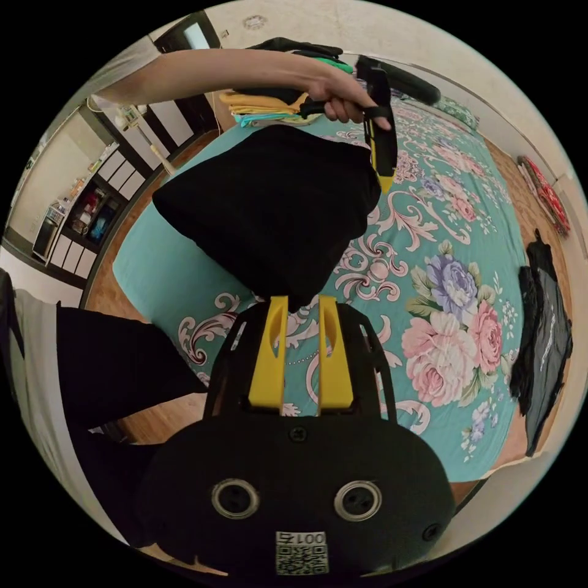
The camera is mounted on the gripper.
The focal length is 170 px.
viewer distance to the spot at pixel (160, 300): 314 mm
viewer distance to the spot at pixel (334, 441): 42 mm
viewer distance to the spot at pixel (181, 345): 276 mm
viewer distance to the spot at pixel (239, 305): 279 mm
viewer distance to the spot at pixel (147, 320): 306 mm
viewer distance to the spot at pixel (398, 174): 329 mm
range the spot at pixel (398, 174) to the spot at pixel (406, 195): 81 mm
